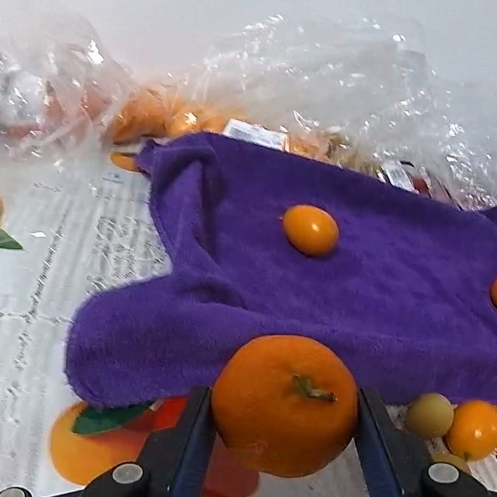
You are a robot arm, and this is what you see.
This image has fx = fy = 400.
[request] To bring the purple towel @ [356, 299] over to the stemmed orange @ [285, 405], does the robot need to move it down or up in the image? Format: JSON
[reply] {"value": "down"}
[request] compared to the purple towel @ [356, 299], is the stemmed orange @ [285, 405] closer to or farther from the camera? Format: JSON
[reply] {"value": "closer"}
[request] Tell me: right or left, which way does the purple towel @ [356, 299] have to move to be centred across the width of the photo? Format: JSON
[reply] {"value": "left"}
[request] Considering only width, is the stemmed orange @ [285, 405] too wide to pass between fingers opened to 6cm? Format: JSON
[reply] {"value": false}
